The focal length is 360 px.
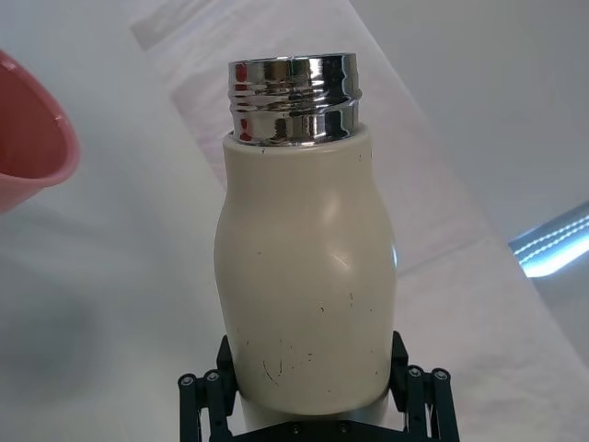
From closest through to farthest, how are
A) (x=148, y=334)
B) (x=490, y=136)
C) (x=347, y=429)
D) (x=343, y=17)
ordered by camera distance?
(x=347, y=429)
(x=148, y=334)
(x=343, y=17)
(x=490, y=136)

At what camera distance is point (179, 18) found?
59.7 cm

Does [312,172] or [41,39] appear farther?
[41,39]

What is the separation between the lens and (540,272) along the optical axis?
2.344 ft

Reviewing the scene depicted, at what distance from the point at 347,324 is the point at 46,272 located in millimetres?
176

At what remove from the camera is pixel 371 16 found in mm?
614

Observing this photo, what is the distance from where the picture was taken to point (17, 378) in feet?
0.523

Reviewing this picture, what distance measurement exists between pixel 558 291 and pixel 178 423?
785 millimetres

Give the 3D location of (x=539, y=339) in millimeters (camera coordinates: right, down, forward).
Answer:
(346, 161, 513)

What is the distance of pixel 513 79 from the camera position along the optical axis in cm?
62.5

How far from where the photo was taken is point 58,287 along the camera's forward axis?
202 mm

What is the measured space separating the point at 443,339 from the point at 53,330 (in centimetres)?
50.4

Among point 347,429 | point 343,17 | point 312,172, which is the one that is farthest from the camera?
point 343,17

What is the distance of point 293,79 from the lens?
0.100 m

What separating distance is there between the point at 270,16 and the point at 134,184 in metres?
0.391

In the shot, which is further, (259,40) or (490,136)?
(490,136)

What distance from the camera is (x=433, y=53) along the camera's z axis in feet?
2.041

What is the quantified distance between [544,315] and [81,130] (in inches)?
23.97

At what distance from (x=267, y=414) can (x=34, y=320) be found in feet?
0.420

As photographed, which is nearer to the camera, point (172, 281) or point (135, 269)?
point (135, 269)

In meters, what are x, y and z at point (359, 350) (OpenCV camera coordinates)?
(0.022, 0.045, 0.131)

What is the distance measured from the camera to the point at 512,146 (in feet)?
2.164

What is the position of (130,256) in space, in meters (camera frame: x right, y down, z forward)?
(-0.126, 0.022, 0.271)
